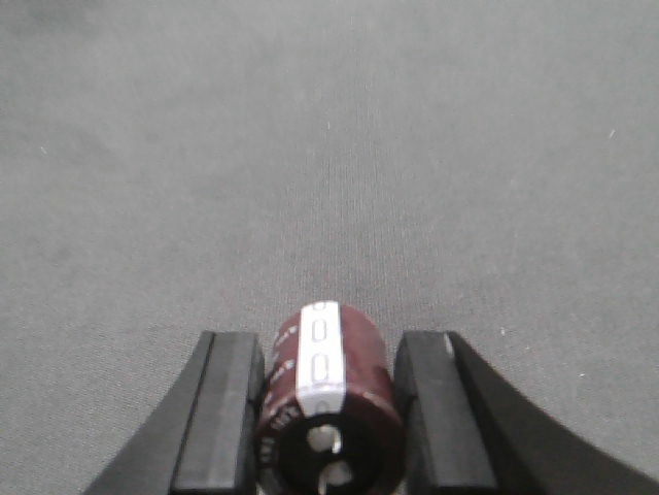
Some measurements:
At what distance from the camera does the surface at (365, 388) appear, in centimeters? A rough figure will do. 10cm
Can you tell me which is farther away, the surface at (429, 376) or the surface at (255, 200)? the surface at (255, 200)
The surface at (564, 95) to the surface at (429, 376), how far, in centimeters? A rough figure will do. 44cm
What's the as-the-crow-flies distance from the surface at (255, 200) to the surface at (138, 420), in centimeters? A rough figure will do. 18cm
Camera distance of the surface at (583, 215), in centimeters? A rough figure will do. 37cm
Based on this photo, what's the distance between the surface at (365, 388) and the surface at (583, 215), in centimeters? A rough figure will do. 33cm
